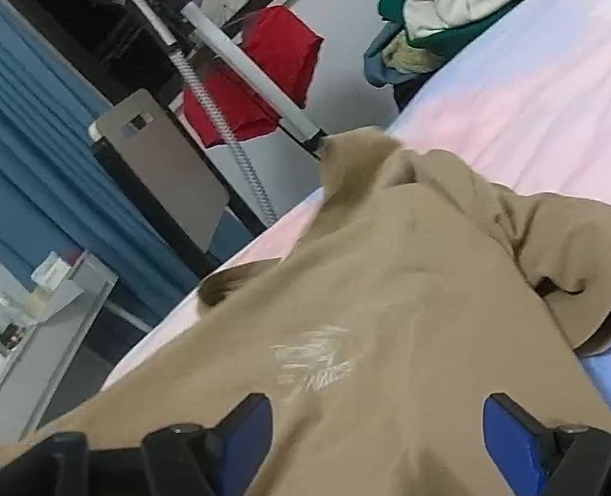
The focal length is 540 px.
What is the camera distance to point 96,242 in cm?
203.7

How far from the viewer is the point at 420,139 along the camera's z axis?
0.434m

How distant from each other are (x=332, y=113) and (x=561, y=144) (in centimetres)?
141.9

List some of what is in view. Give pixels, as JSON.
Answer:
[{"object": "tan T-shirt", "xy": [367, 298]}]

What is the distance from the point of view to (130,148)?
1065mm

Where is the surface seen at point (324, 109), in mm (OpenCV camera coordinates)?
(52, -432, 1650)

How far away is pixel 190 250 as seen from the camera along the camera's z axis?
1.109 metres

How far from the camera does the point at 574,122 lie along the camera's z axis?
28.3cm

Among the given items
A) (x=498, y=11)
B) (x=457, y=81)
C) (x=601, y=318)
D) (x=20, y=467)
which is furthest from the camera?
(x=498, y=11)

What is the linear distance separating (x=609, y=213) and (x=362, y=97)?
1461 millimetres

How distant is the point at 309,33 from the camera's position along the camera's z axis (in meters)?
1.274

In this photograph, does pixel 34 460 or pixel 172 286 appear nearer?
pixel 34 460

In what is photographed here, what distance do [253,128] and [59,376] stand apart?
3.327ft

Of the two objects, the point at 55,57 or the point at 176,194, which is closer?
the point at 176,194

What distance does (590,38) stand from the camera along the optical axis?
1.081ft

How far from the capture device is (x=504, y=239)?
256 mm

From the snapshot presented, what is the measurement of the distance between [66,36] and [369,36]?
1.210m

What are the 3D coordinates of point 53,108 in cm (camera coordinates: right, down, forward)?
(-94.0, -51.7, 180.1)
